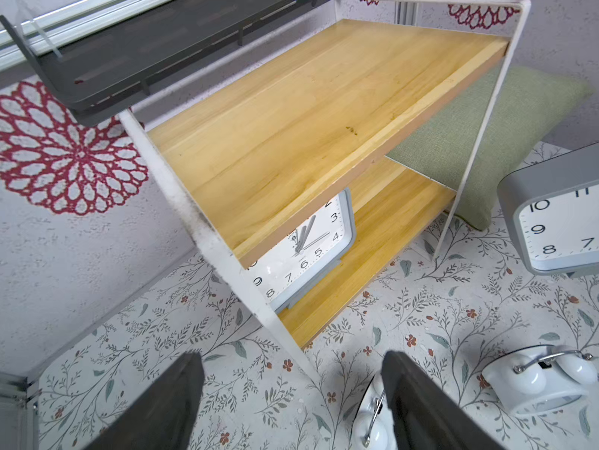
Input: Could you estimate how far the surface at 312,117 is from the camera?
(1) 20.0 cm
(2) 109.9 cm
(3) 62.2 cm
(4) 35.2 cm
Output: 1
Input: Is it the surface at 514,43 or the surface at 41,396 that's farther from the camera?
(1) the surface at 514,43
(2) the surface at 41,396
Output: 2
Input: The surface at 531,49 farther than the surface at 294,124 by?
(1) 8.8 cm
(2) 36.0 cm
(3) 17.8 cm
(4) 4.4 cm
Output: 2
